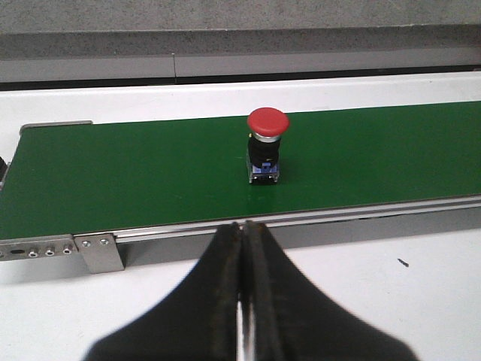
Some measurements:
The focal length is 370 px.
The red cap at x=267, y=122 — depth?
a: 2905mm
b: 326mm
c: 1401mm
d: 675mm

b: 326mm

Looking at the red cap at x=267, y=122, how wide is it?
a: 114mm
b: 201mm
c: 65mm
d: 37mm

d: 37mm

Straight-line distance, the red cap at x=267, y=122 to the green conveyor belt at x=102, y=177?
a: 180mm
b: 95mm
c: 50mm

a: 180mm

